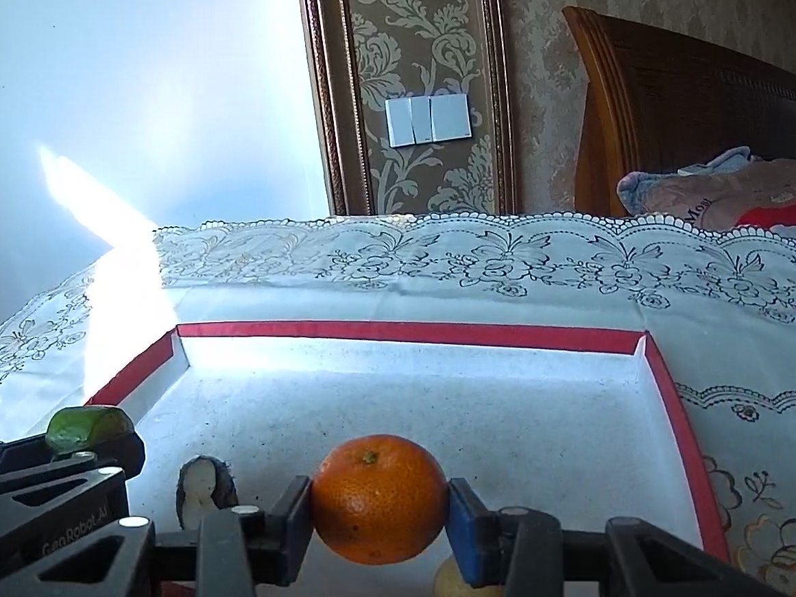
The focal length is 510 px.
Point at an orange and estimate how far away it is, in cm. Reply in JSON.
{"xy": [379, 498], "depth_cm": 12.3}
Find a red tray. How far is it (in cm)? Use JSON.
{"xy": [659, 371], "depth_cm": 24.3}
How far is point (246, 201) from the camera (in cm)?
85.5
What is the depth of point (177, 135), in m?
0.763
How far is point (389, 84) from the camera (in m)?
0.813
